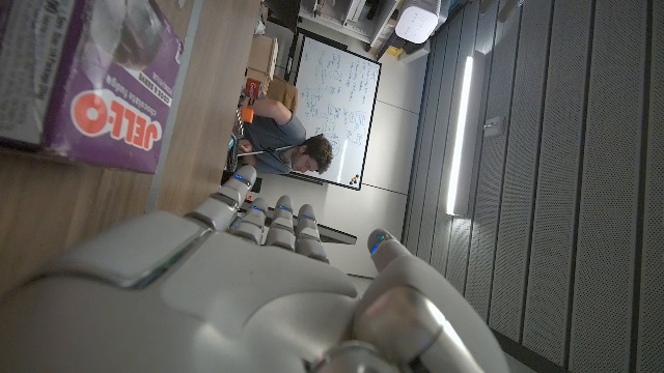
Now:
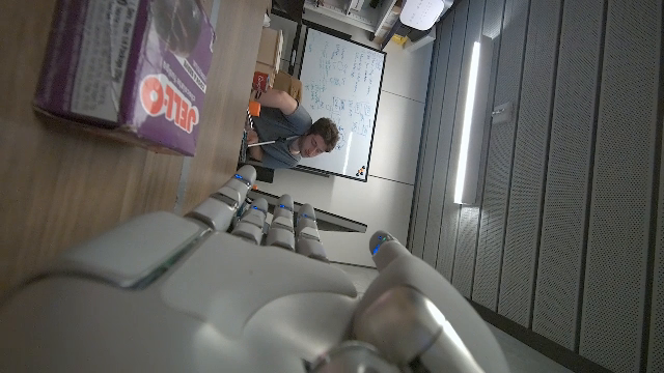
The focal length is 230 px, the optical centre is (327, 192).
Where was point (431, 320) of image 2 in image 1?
on the gripper
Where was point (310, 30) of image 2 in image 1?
[307, 39]
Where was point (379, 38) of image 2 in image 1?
[375, 49]
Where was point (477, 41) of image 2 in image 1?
[470, 56]
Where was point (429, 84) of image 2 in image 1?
[423, 95]
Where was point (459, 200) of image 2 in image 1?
[451, 211]
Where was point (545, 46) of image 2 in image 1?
[534, 63]
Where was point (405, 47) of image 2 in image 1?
[400, 58]
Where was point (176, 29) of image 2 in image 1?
[127, 40]
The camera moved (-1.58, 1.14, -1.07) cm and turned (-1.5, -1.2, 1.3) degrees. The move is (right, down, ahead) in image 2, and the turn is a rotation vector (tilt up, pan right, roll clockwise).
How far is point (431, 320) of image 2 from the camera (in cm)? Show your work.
In image 1: it moves with the camera, so can't triangulate
Depth ≈ 5.2 cm
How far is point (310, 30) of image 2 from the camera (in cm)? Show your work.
In image 1: (307, 39)
Lens distortion: small, but non-square pixels can throw off triangulation
Depth ≈ 205.3 cm
